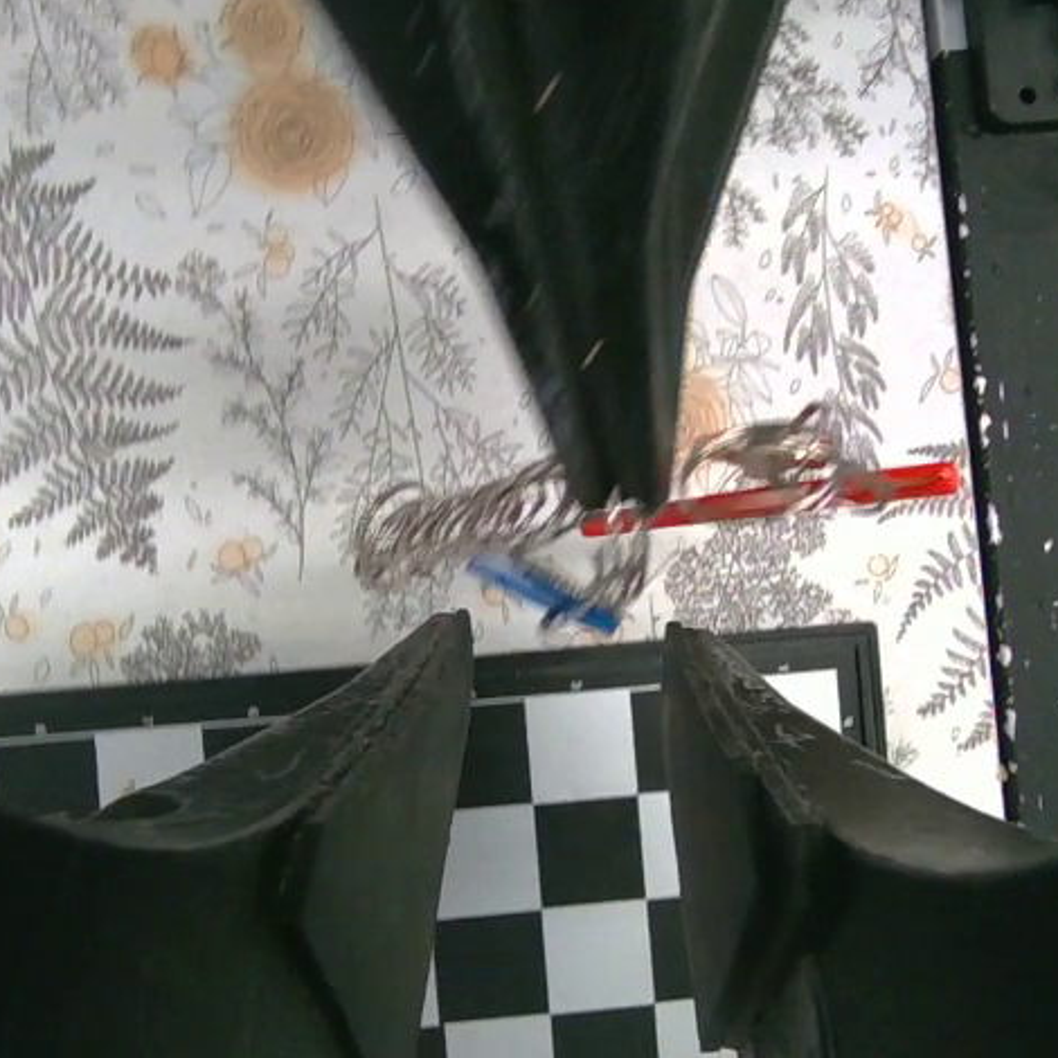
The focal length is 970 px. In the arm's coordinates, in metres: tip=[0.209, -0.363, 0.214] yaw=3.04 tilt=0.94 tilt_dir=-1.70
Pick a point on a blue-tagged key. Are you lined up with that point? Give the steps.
Blue-tagged key: pixel (505, 572)
Where the gripper would land if lowered straight down: (547, 618)
Offset right in the picture ≈ -0.016 m
Offset up in the picture ≈ 0.015 m
Picture right, in the arm's axes = (cos(yaw), sin(yaw)) = (cos(3.04), sin(3.04)) = (-0.995, 0.101)
Picture up, in the arm's axes = (-sin(yaw), cos(yaw)) = (-0.101, -0.995)
Move = offset right × picture right + offset up × picture up = -0.016 × (-0.995, 0.101) + 0.015 × (-0.101, -0.995) = (0.014, -0.017) m
Goal = tip + move = (0.209, -0.363) + (0.014, -0.017) = (0.223, -0.380) m
Length of the move = √(0.014² + (-0.017)²) = 0.022 m
Lined up (within 0.02 m)? 0.022 ≥ 0.02, so no
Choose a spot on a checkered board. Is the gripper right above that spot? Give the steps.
Checkered board: pixel (557, 973)
Where the gripper would land if lowered straight down: (547, 618)
Offset right in the picture ≈ 0.003 m
Offset up in the picture ≈ -0.119 m
Picture right, in the arm's axes = (cos(yaw), sin(yaw)) = (cos(3.04), sin(3.04)) = (-0.995, 0.101)
Picture up, in the arm's axes = (-sin(yaw), cos(yaw)) = (-0.101, -0.995)
Move = offset right × picture right + offset up × picture up = 0.003 × (-0.995, 0.101) + (-0.119) × (-0.101, -0.995) = (0.009, 0.119) m
Goal = tip + move = (0.209, -0.363) + (0.009, 0.119) = (0.218, -0.244) m
Length of the move = √(0.009² + 0.119²) = 0.119 m
Lined up (within 0.02 m)? 0.119 ≥ 0.02, so no
